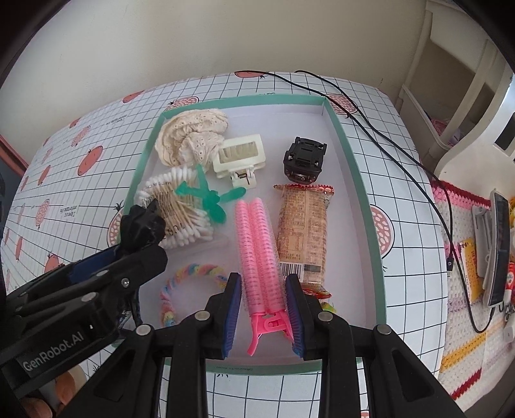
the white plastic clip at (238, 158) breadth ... 4.9 cm.
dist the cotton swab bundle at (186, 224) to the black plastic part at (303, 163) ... 11.3 cm.
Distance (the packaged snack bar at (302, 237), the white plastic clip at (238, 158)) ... 9.5 cm.
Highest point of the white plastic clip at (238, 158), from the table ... 3.4 cm.
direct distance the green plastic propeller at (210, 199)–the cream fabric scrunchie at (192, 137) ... 6.7 cm.
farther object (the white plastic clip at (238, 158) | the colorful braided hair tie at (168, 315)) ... The white plastic clip.
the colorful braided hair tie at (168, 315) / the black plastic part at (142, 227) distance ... 8.0 cm.
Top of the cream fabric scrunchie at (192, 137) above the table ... 5.3 cm.
